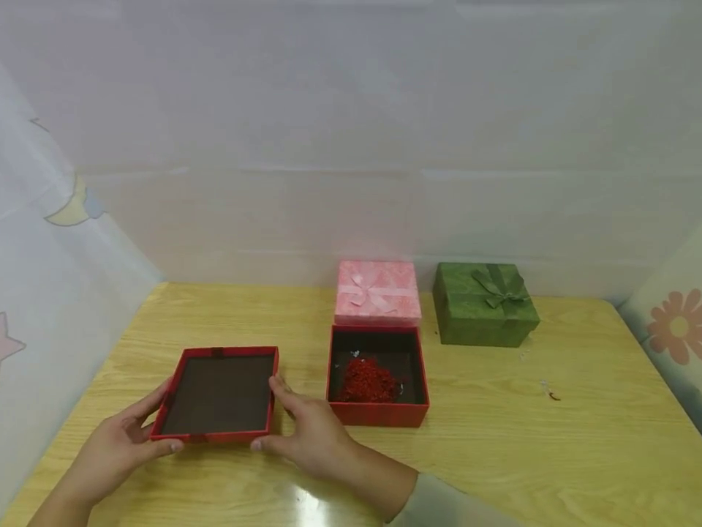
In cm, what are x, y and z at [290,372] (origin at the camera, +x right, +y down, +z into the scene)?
(-10.7, 21.3, 61.2)

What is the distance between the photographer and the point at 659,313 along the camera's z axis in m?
0.686

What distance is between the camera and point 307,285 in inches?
29.49

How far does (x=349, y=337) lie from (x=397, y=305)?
0.121 metres

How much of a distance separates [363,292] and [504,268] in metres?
0.285

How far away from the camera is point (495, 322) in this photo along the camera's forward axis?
0.595m

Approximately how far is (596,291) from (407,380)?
0.451m

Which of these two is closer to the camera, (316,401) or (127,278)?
(316,401)

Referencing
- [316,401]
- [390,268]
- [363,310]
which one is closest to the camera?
[316,401]

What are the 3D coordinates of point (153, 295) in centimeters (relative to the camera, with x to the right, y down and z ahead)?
(-42.0, 7.6, 72.8)

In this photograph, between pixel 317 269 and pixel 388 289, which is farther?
pixel 317 269

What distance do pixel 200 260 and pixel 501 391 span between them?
2.019 feet

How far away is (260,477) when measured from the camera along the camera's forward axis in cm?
49.0

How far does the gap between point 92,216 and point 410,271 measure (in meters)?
0.564

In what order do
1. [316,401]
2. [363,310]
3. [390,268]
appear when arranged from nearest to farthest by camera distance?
[316,401], [363,310], [390,268]

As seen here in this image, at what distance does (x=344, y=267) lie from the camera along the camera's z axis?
0.675m

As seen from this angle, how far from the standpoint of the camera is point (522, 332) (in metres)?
0.617

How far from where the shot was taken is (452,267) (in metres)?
0.675

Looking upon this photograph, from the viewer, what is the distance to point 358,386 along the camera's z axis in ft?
1.768

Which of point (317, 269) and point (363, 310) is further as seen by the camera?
point (317, 269)

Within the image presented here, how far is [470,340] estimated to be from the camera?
0.631 metres

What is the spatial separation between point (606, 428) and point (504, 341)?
19.5cm

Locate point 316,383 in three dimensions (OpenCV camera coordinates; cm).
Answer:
(-6.0, 22.9, 59.7)
